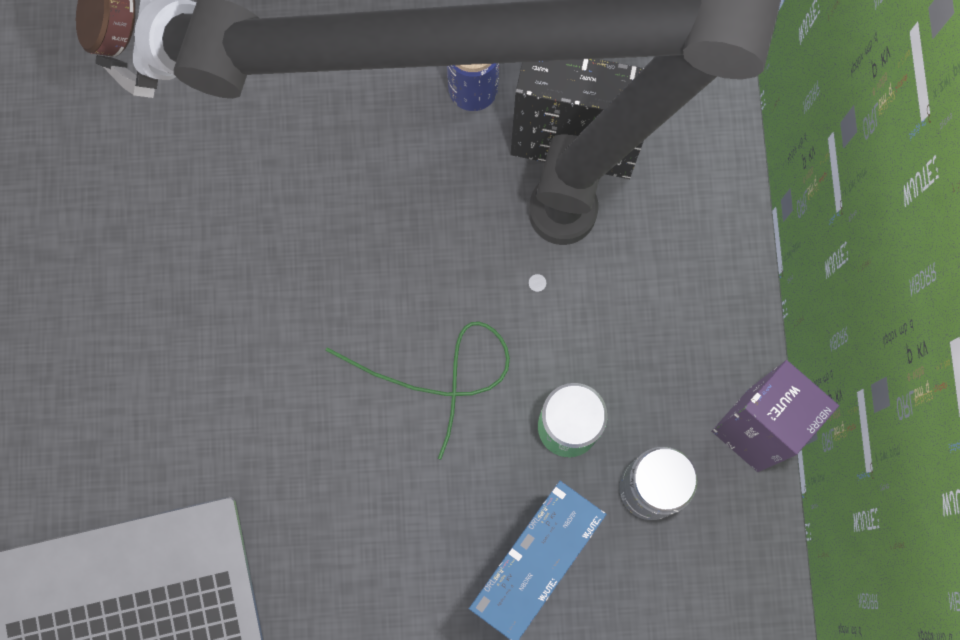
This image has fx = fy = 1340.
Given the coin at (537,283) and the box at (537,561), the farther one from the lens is the coin.
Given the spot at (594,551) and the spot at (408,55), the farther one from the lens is the spot at (594,551).
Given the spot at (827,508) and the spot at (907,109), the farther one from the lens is the spot at (827,508).
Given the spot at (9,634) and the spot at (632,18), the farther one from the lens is the spot at (9,634).
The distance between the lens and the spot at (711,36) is 102 centimeters.
